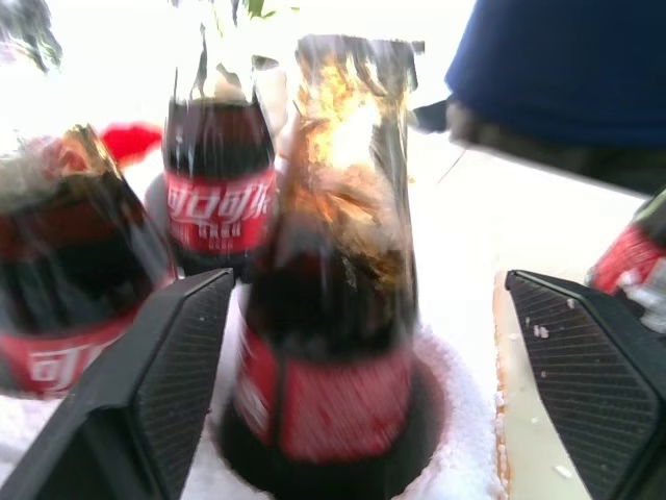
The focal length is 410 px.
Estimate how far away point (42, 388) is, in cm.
12.6
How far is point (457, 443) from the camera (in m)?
0.110
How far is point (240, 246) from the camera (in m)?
0.199
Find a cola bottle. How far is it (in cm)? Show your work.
Position in the image: (219, 143)
Edges: (163, 146), (271, 143)
Size in the image = √((271 − 163)² + (146 − 143)²) = 108 px
Physical size ≈ 5.0 cm
Depth = focal length × physical size / size in the image = 410 × 5.0 / 108 = 19.0 cm
